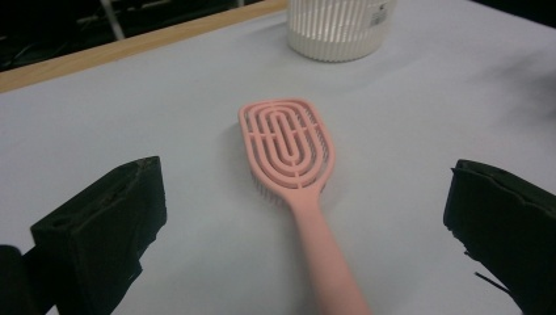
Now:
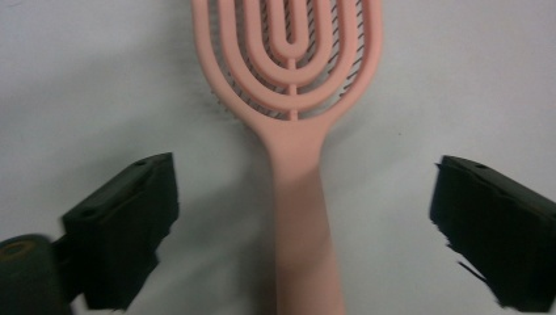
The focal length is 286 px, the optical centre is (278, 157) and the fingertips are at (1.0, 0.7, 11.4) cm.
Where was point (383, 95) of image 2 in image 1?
[352, 180]
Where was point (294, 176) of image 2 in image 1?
[306, 214]
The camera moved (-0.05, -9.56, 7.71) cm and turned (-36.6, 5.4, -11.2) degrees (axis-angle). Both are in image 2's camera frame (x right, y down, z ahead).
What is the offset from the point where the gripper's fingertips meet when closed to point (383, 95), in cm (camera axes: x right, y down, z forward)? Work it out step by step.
In image 1: (352, 180)
Lens distortion: small
Without the rotation = (352, 180) rotated by (36.6, -5.4, 11.2) degrees = (346, -4)
Shift in y = -4 - 95 = -99 px
Pixels from centre = -4 - 157 = -161 px
Depth = (focal length · move down - pixels from centre · move ahead) / shift = (286 · (-9.56) - (-161) · 7.71) / (-99) = (-2734.16 - (-1241.31)) / (-99) = -1492.85 / (-99) = 15.1 cm
Right of the camera = (x - centre x) · depth / focal length = (383 - 278) · 15.1 / 286 = 5.5 cm
Down from the camera = (y - centre y) · depth / focal length = (95 - 157) · 15.1 / 286 = -3.3 cm
Offset = (right, down, depth) - fingertips = (5.5, -3.3, 15.1) - (1.0, 0.7, 11.4) = (4.5, -4.0, 3.7) cm
Would the fingertips close on that exact spot? no
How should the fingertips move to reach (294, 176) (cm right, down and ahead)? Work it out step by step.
In image 1: (306, 214)
Lens distortion: small
Without the rotation = (306, 214) rotated by (36.6, -5.4, 11.2) degrees = (286, 25)
Shift in y = 25 - 176 = -151 px
Pixels from centre = 25 - 157 = -132 px
Depth = (focal length · move down - pixels from centre · move ahead) / shift = (286 · (-9.56) - (-132) · 7.71) / (-151) = (-2734.16 - (-1017.72)) / (-151) = -1716.44 / (-151) = 11.4 cm
Right of the camera = (x - centre x) · depth / focal length = (294 - 278) · 11.4 / 286 = 0.6 cm
Down from the camera = (y - centre y) · depth / focal length = (176 - 157) · 11.4 / 286 = 0.8 cm
Offset = (right, down, depth) - fingertips = (0.6, 0.8, 11.4) - (1.0, 0.7, 11.4) = (-0.4, 0.1, 0.0) cm
Would the fingertips close on that exact spot? yes
